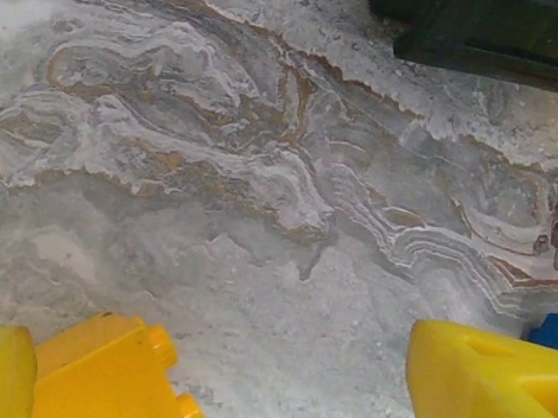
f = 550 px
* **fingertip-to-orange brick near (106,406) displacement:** Left by 21mm / down by 16mm / forward by 2mm.
